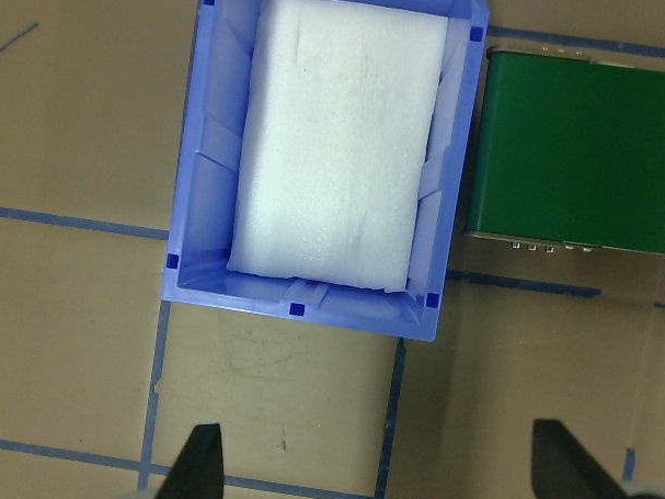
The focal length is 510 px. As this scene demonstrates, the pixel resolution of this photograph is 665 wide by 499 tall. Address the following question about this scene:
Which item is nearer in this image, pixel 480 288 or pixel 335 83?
pixel 335 83

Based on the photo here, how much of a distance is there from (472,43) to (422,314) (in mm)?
193

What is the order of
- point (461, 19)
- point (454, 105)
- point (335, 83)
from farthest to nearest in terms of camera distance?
1. point (335, 83)
2. point (461, 19)
3. point (454, 105)

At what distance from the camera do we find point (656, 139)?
416 mm

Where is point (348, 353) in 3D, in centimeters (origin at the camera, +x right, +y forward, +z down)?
(1.6, 50.4, 10.4)

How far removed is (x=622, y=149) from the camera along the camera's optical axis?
417 millimetres

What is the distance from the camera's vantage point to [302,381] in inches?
19.97

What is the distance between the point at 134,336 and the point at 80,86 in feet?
0.835

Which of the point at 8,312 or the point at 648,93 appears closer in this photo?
the point at 648,93

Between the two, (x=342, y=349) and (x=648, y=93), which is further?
(x=342, y=349)

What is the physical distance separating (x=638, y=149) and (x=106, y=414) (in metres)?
0.551

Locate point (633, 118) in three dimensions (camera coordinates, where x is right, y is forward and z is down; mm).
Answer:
(247, 416, -107)

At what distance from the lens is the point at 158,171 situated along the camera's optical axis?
0.505 m

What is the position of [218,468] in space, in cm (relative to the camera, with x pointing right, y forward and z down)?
(-3.2, 14.2, 6.2)

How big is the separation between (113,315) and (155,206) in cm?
11.8

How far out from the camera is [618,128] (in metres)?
0.416

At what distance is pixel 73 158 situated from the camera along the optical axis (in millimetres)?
508

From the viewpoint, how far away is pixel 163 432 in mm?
515

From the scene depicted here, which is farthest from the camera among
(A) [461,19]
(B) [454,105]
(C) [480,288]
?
(C) [480,288]

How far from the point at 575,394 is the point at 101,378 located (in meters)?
0.474

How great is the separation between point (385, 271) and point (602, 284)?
215 mm

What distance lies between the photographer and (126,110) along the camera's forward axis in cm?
50.4

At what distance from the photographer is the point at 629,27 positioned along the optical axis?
1.588 ft
